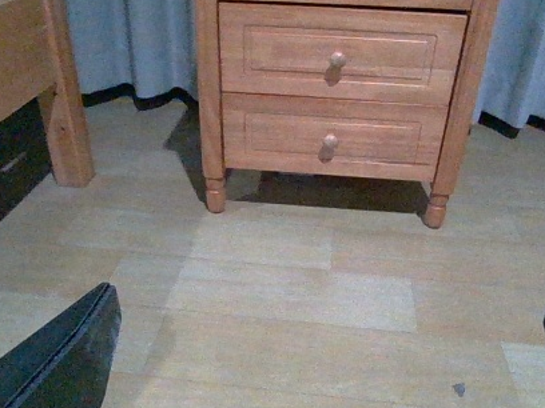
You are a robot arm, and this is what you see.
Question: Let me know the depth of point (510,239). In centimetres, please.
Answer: About 96.6 centimeters.

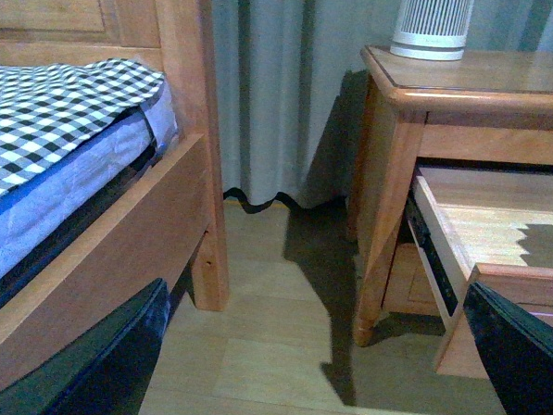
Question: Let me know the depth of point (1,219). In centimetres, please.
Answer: About 24.9 centimeters.

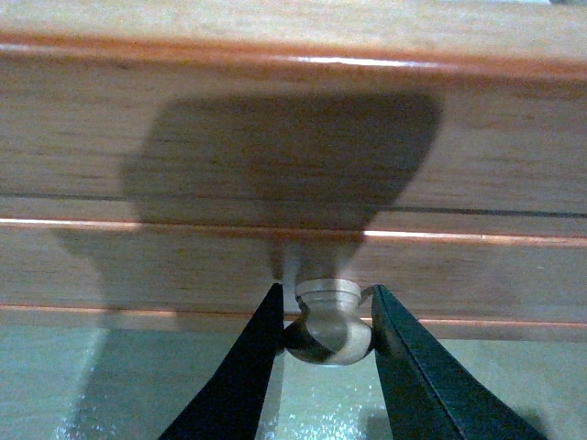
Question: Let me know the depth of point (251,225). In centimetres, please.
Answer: About 7.4 centimeters.

